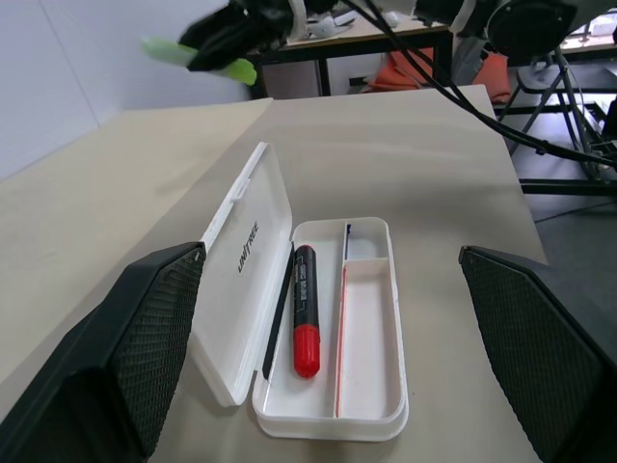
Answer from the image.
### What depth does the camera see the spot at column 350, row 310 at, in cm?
26.8 centimeters

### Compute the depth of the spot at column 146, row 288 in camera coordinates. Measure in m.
0.069 meters

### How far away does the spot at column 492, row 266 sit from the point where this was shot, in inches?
3.4 inches

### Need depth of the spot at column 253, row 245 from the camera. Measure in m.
0.260 meters

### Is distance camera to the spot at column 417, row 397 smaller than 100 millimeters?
no

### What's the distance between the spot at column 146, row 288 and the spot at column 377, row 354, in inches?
7.5 inches

